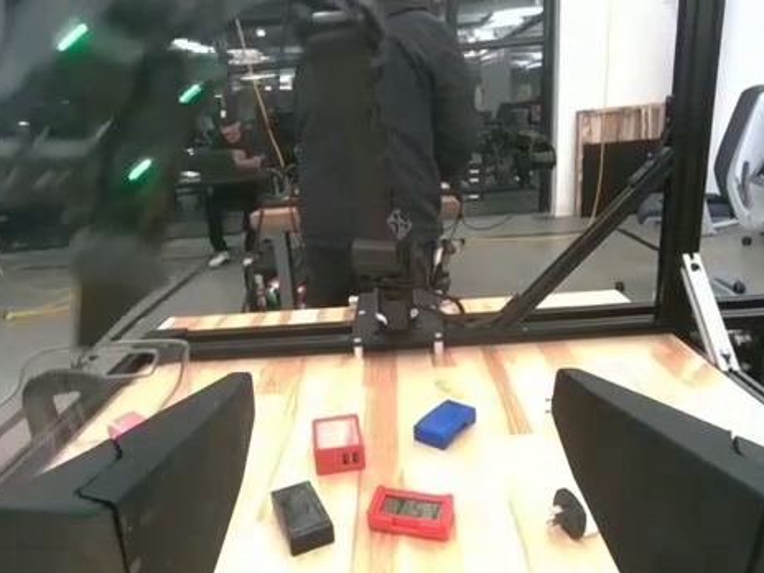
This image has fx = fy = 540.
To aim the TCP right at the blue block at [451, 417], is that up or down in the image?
Down.
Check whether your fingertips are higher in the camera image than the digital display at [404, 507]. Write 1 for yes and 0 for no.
1.
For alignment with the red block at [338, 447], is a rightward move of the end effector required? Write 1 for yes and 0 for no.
0
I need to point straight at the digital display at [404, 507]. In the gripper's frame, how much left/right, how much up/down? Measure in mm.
Right: 22 millimeters, down: 241 millimeters.
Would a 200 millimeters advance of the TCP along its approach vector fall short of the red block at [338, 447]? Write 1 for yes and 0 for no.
1
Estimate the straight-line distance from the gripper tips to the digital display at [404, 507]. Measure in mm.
342 millimeters.
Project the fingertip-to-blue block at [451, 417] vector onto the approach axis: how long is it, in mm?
367 millimeters.
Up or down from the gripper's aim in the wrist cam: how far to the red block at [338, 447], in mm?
Down: 236 millimeters.
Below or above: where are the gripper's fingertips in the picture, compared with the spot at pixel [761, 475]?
Above.
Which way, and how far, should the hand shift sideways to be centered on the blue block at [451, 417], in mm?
Right: 78 millimeters.
